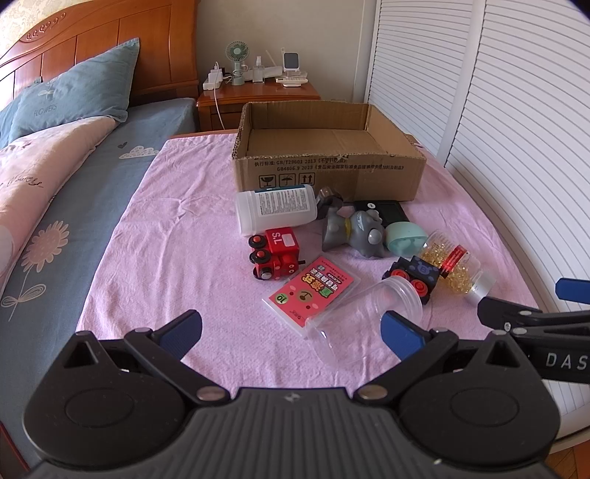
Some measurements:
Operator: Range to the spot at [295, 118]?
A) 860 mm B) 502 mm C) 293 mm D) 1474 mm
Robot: B
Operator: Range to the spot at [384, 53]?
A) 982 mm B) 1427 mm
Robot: A
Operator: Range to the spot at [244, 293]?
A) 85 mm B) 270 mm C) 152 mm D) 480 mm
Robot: B
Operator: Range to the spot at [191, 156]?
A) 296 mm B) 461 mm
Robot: B
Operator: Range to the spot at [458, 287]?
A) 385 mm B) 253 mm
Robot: B
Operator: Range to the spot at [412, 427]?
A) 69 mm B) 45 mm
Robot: B
